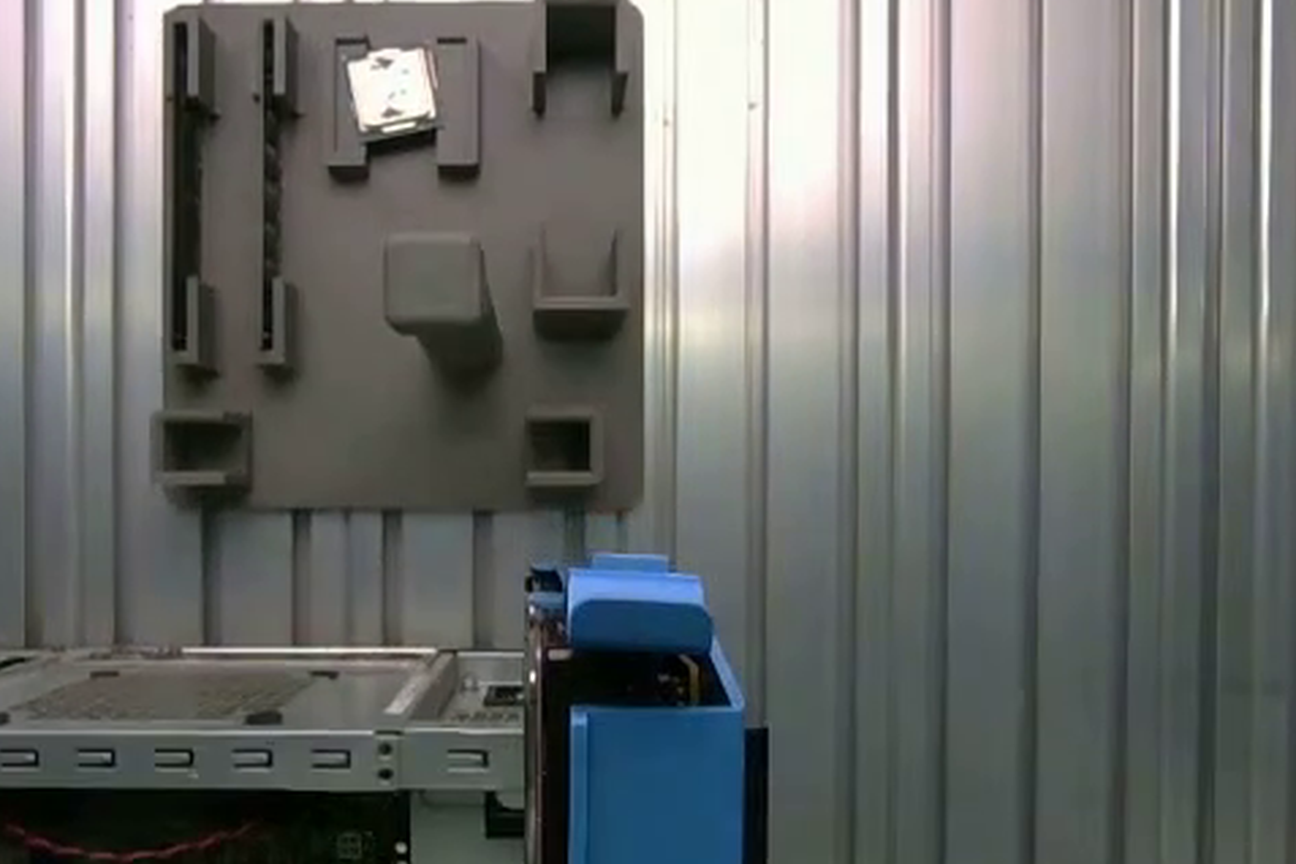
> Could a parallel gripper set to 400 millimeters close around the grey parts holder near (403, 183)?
yes
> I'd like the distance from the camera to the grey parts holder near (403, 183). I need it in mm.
~458 millimeters
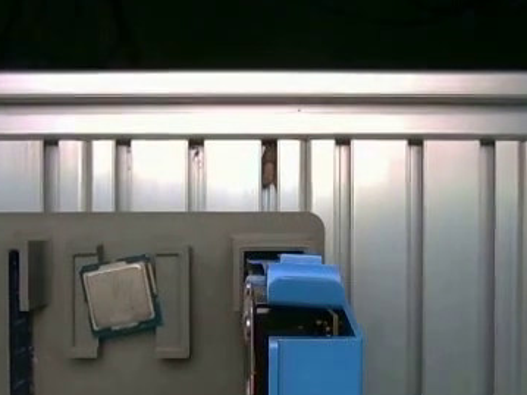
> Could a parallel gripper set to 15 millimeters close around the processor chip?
no
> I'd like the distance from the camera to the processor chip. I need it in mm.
~296 millimeters
